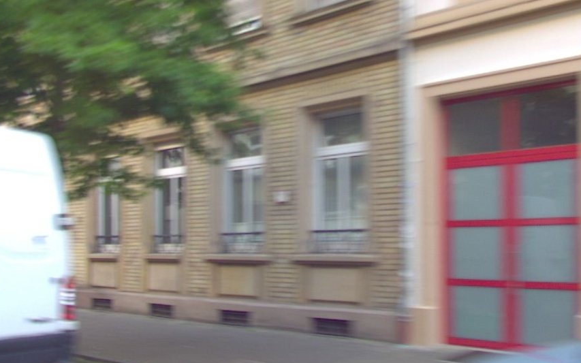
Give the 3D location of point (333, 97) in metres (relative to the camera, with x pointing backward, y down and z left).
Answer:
(-10.16, -1.21, -0.64)

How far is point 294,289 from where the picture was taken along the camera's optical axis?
34.2 ft

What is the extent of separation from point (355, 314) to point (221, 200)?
140 inches

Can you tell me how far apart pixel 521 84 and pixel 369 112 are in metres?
2.22

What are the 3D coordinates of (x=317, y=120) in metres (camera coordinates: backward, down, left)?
(-10.60, -0.90, -0.42)

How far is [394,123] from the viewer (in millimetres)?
9361

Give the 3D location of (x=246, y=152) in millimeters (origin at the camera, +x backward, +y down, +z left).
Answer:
(-12276, -486, 794)

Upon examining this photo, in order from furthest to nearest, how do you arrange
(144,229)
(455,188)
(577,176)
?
1. (144,229)
2. (455,188)
3. (577,176)

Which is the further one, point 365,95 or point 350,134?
point 350,134

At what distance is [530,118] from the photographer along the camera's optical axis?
11430 millimetres

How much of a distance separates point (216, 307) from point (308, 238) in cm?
233

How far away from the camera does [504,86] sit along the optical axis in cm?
828

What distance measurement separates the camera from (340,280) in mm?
9788

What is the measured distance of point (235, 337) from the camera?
10827 mm

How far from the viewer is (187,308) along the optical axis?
12096mm

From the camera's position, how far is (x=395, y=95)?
371 inches

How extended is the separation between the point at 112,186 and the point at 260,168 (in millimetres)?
2461

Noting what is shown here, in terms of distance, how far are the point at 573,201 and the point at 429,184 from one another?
182cm

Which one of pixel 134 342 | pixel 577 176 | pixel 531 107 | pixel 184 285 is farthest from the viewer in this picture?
pixel 184 285

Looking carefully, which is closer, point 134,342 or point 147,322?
point 134,342

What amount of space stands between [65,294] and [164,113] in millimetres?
2251

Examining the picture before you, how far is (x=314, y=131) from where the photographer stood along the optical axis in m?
10.6

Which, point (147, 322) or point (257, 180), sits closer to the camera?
point (257, 180)
